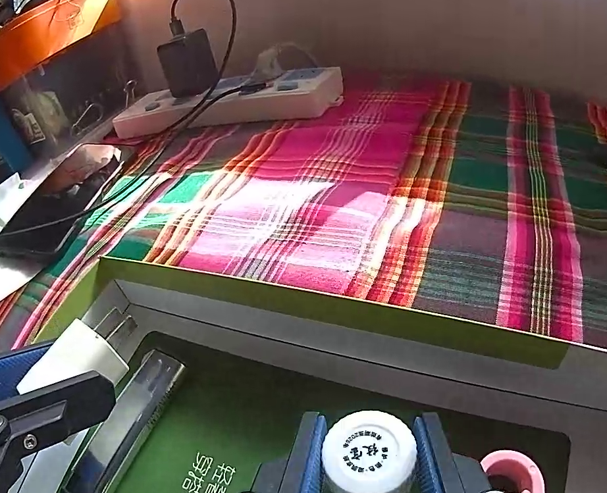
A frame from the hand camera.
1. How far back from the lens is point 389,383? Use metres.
0.136 m
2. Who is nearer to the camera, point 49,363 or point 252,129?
point 49,363
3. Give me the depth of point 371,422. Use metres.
0.104 m
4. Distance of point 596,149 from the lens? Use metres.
0.245 m
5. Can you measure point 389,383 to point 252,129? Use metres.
0.268 m
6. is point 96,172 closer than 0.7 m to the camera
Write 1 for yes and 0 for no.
1
